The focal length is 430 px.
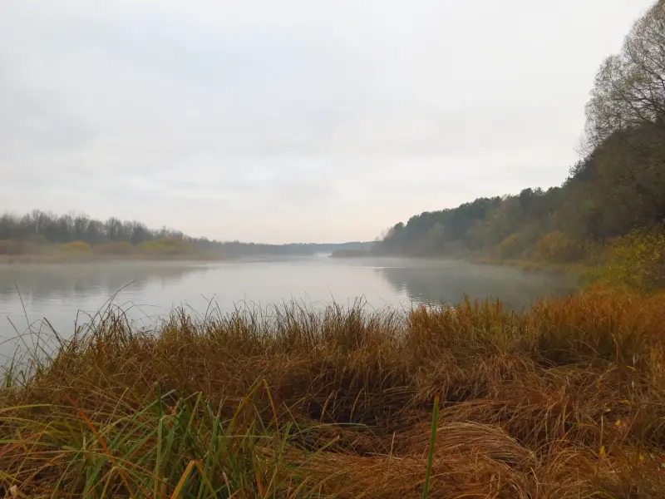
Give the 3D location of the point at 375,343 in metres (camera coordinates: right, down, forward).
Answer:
(0.36, 0.80, 3.67)

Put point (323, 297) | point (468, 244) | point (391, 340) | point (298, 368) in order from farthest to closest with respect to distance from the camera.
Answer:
point (468, 244) → point (323, 297) → point (391, 340) → point (298, 368)

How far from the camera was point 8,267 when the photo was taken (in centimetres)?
3344

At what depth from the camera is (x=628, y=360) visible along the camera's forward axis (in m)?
3.26

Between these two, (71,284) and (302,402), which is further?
(71,284)

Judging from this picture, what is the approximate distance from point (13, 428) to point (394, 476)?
1.57 m

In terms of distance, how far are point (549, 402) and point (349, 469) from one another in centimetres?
146

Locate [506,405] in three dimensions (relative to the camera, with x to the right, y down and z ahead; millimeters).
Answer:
(1031, 922, 2547)

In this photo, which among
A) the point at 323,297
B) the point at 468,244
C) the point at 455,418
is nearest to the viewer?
the point at 455,418

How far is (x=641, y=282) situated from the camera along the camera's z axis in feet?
28.8

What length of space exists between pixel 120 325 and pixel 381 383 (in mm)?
2004

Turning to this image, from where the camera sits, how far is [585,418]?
7.63ft

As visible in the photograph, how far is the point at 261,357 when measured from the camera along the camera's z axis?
315 cm

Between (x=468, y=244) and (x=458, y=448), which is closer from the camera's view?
(x=458, y=448)

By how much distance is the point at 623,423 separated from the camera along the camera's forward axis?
6.93ft

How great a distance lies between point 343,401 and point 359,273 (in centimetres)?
2361

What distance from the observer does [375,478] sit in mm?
1617

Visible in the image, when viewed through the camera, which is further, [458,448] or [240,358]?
[240,358]

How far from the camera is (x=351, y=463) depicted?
1801mm

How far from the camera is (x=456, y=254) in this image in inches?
2320

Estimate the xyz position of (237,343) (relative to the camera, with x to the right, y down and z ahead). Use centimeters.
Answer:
(-78, 77, 355)

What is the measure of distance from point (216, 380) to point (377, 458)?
3.85 ft

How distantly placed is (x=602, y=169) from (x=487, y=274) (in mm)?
10747
